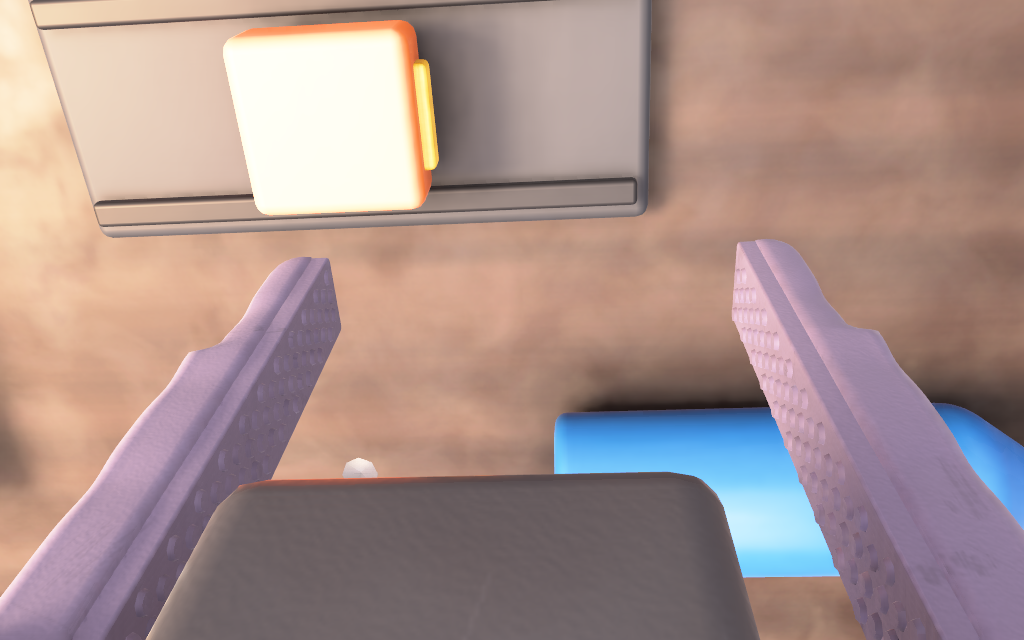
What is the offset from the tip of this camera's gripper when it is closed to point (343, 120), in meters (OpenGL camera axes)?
(-0.059, 0.058, -0.099)

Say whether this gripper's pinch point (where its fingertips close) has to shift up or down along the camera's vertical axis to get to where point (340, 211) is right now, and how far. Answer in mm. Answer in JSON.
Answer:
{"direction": "up", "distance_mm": 31}

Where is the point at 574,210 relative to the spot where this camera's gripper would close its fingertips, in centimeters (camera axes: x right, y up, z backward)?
(2.0, 3.5, -14.9)

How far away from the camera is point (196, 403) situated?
119mm

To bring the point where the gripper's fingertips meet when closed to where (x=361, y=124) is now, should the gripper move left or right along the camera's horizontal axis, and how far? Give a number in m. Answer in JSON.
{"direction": "left", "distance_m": 0.053}

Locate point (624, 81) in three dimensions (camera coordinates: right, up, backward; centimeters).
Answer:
(4.0, 8.5, -29.3)

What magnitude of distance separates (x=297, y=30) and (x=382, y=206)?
0.203 ft

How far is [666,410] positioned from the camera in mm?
351

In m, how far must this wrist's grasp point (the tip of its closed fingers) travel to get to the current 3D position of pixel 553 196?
0.146

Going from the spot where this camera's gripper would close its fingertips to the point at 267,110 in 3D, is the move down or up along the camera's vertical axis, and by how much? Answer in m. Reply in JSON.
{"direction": "up", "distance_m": 0.061}

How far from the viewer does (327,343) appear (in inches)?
6.44

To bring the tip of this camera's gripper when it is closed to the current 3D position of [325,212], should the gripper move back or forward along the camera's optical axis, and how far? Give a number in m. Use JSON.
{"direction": "forward", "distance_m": 0.117}

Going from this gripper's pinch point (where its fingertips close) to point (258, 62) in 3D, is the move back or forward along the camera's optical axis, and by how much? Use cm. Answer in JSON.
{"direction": "forward", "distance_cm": 9.2}

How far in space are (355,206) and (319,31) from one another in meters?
0.057

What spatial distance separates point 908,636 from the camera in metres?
0.085

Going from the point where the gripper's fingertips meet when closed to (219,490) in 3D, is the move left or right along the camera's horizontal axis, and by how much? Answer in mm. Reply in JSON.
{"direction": "left", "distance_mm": 43}

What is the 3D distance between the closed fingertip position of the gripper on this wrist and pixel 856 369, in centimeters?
7.0

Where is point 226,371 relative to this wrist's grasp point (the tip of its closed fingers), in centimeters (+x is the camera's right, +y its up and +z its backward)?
(-4.8, -1.5, 4.2)

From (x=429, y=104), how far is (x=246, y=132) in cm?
6.1

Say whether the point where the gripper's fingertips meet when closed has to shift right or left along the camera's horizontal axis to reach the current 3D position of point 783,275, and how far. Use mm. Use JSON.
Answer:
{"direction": "right", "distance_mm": 44}
